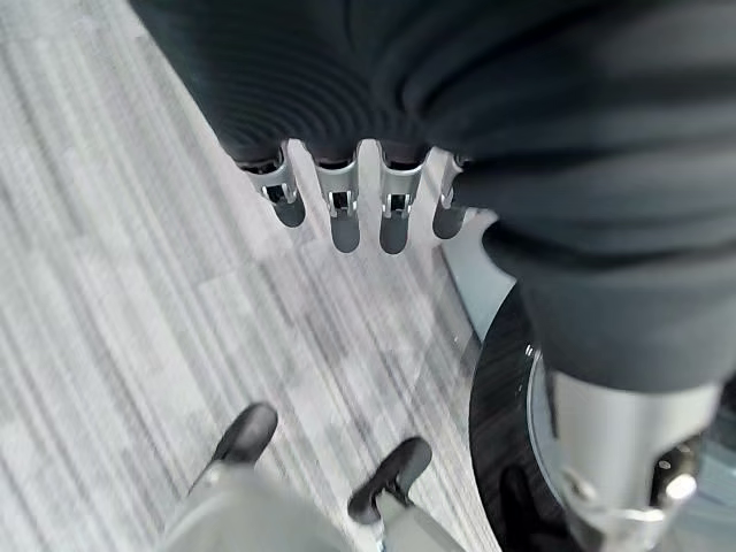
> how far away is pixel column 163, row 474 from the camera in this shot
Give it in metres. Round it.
0.54 m
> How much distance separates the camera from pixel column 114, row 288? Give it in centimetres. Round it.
54 cm
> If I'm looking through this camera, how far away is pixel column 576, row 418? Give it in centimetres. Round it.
8 cm
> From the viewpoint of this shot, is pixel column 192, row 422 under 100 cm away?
yes
